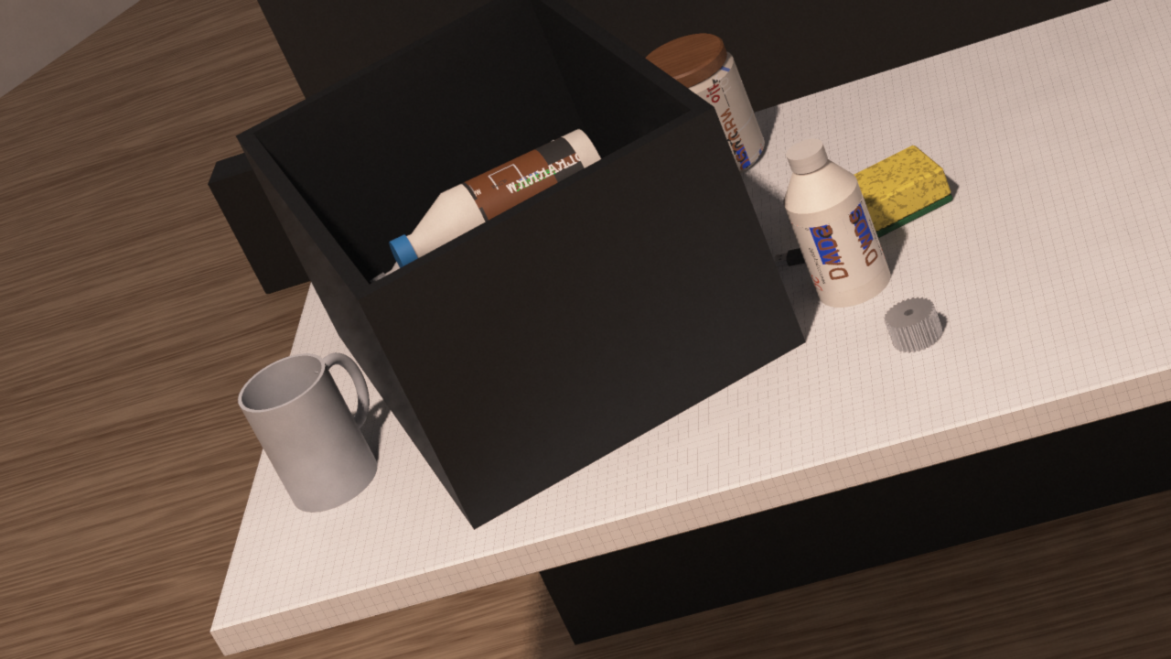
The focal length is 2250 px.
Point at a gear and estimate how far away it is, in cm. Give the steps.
Location: (913, 325)
Edge pixels: (904, 300), (922, 348)
Size in pixels = √((922 - 904)² + (348 - 300)²) = 51 px
Physical size ≈ 4.1 cm
Depth = focal length × physical size / size in pixels = 2250 × 4.1 / 51 = 180.9 cm
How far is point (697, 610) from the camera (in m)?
2.707
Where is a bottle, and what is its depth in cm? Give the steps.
Location: (833, 228)
Edge pixels: (801, 141), (860, 302)
Size in pixels = √((860 - 801)² + (302 - 141)²) = 171 px
Physical size ≈ 13.9 cm
Depth = focal length × physical size / size in pixels = 2250 × 13.9 / 171 = 182.9 cm
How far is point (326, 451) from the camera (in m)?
1.805
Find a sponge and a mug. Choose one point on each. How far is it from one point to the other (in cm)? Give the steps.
Sponge: pixel (902, 189), depth ≈ 184.9 cm
Mug: pixel (311, 429), depth ≈ 179.2 cm
Gap in the image plane ≈ 51.7 cm
Depth gap = 184.9 - 179.2 = 5.7 cm
Total distance = √(gap in the image plane² + depth gap²) = √(51.7² + 5.7²) = 52.0 cm
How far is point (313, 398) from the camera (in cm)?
178.6
